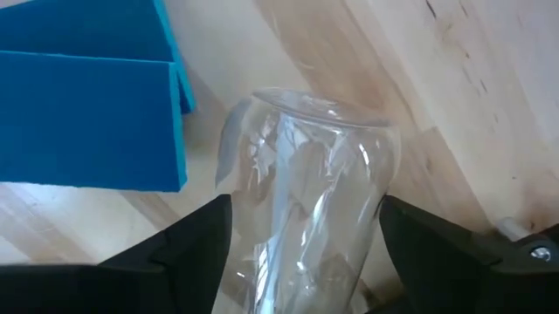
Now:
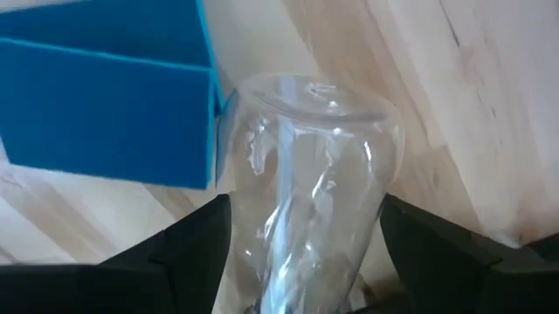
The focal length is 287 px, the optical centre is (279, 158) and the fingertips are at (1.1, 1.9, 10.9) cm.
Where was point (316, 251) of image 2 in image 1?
[314, 258]
